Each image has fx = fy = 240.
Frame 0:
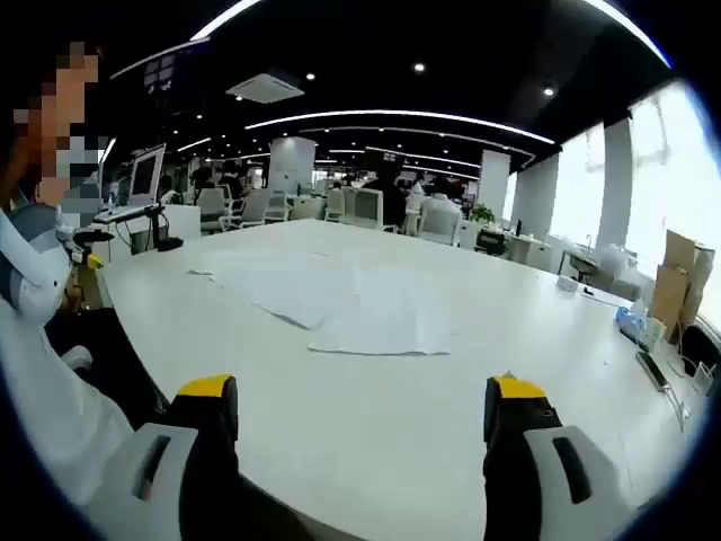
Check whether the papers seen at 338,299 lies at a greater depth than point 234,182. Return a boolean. False
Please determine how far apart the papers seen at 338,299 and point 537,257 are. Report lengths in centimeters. Around 325.5 cm
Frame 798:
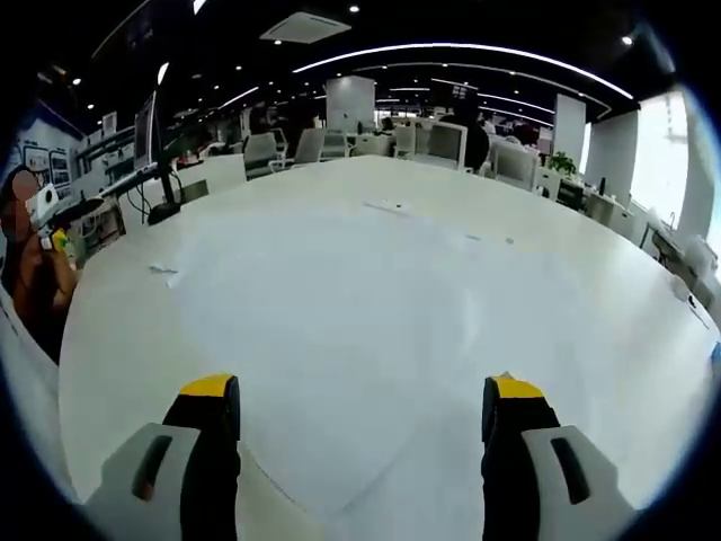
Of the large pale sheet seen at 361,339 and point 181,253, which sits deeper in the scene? Point 181,253
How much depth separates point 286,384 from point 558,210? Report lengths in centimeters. Around 36.6 cm
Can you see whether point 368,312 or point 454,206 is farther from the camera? Point 454,206
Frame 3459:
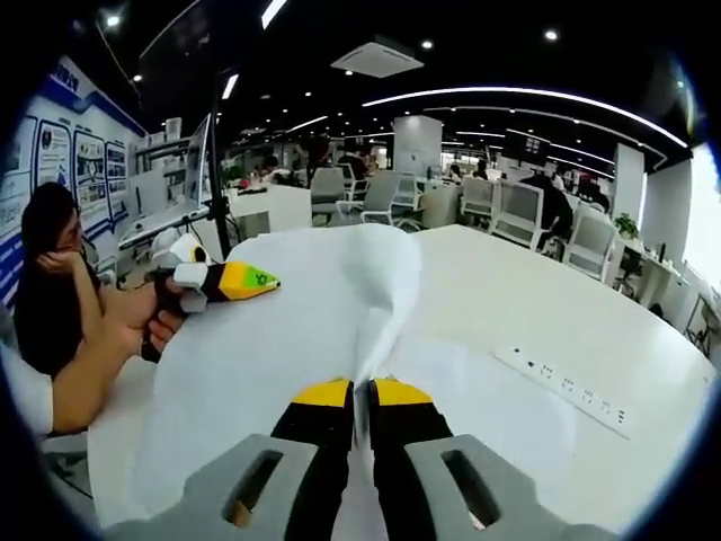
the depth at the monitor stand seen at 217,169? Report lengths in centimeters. Around 59.3 cm
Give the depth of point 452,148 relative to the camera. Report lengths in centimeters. Around 552.5 cm
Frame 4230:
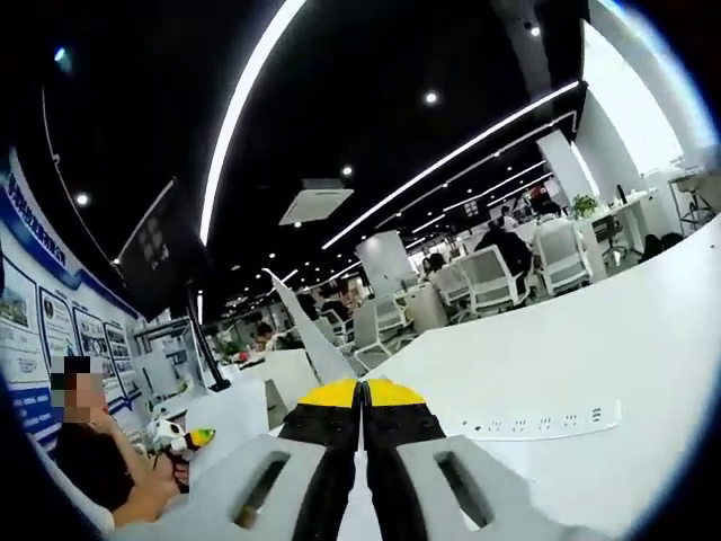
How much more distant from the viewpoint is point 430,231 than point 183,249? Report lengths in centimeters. Around 481.8 cm
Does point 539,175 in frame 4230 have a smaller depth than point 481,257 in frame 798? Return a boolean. False
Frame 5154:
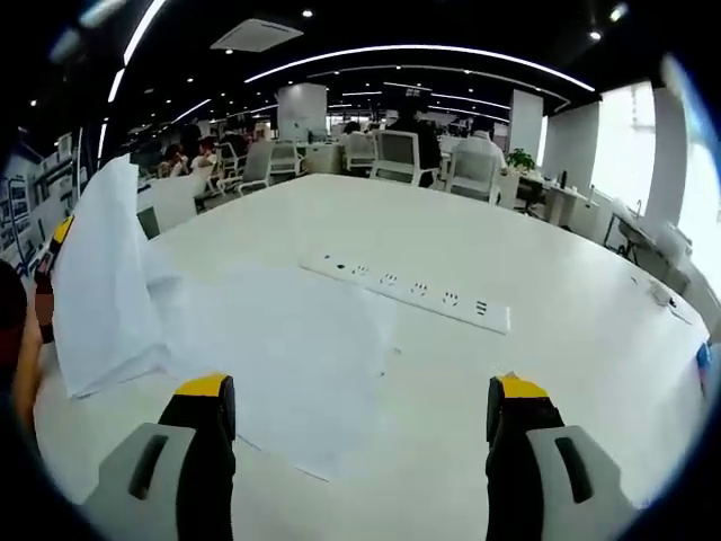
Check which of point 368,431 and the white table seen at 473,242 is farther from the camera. The white table seen at 473,242
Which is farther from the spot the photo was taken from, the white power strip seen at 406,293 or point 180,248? Point 180,248
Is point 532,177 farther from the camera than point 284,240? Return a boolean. True
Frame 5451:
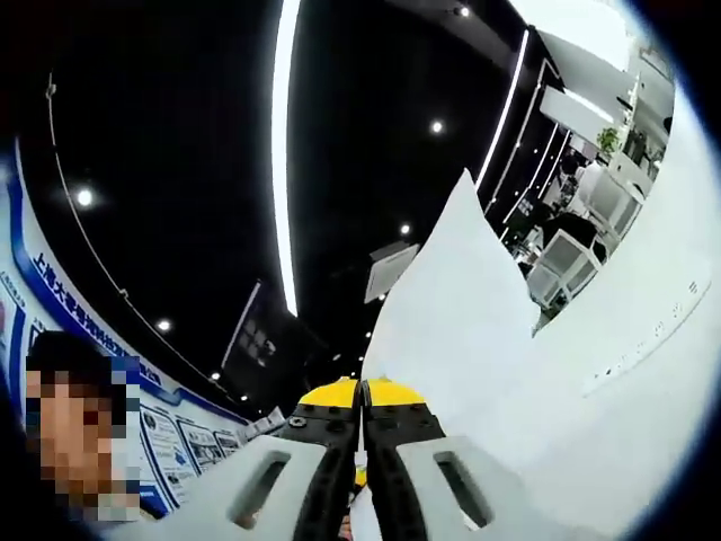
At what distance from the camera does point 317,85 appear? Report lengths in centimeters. Around 147.8 cm
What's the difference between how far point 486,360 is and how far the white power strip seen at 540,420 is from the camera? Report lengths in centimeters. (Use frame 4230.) Around 29.1 cm
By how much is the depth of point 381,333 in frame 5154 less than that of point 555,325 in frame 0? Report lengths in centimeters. 17.2 cm
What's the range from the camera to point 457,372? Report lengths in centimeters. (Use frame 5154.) Around 19.5 cm
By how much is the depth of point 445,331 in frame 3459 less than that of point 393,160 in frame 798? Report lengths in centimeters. 54.9 cm
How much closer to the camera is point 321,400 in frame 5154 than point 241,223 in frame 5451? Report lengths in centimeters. 195.5 cm
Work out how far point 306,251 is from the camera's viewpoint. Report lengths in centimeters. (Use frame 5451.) Around 282.3 cm
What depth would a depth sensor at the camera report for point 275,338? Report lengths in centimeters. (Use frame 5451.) Around 84.9 cm
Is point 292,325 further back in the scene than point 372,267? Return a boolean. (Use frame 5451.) False
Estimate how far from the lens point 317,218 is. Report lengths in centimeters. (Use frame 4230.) Around 396.8 cm
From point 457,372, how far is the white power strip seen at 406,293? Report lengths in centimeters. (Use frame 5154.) Around 12.5 cm
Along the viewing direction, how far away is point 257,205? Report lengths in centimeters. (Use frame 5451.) Around 209.9 cm
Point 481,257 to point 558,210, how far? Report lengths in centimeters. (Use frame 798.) Around 52.5 cm
